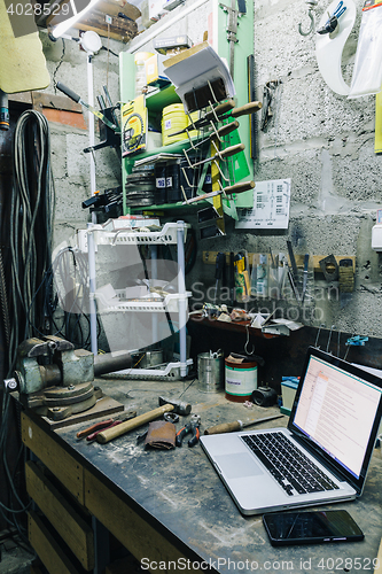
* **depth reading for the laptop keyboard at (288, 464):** 1.0 meters
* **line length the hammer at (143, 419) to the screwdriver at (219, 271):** 0.5 meters
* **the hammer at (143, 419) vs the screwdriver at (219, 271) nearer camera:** the hammer
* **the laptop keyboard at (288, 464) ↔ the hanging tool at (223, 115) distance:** 0.8 meters
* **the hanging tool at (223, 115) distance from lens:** 1.3 meters
